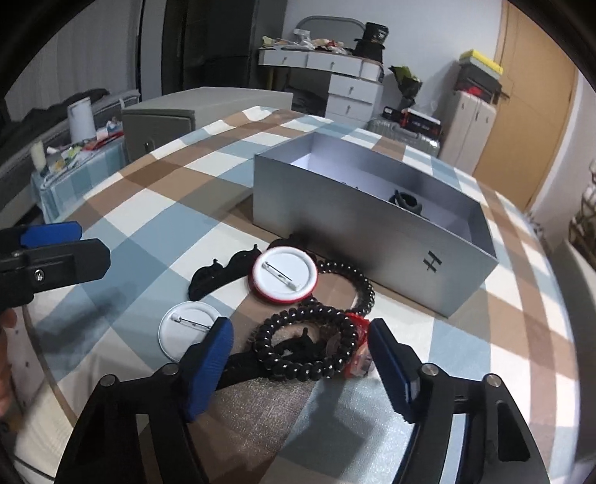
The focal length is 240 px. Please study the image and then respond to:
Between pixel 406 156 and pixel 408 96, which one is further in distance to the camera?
pixel 408 96

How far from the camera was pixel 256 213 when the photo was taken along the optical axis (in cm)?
19.2

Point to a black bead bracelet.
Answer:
(307, 347)

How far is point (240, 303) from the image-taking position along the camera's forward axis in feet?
0.47

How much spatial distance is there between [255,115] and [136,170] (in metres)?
0.32

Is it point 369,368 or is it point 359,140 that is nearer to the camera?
point 369,368

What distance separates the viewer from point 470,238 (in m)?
0.17

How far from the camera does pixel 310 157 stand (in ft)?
0.80

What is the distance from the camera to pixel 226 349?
9.6 centimetres

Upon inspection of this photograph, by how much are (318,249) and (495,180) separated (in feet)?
7.71

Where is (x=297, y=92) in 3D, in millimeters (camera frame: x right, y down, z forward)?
(-14, -1296, 1754)

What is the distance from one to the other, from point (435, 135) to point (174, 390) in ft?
5.09

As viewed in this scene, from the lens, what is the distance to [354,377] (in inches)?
4.51

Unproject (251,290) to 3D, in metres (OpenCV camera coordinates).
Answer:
(-0.031, 0.032, 0.152)

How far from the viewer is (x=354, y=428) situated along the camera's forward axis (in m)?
0.09

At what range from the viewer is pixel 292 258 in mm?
159

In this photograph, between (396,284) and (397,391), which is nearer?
(397,391)

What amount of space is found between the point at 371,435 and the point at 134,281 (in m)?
0.18
